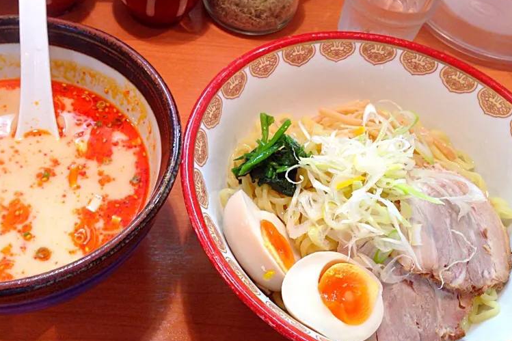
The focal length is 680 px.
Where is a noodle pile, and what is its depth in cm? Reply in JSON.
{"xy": [351, 129], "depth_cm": 41.6}
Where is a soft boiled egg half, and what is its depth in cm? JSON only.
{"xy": [334, 297], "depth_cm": 33.6}
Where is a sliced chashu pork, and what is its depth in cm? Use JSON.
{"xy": [459, 235], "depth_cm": 36.3}
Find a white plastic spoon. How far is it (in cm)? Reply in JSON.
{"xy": [35, 63], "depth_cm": 38.8}
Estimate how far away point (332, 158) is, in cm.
37.8
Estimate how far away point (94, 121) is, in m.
0.393
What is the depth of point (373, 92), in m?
0.429
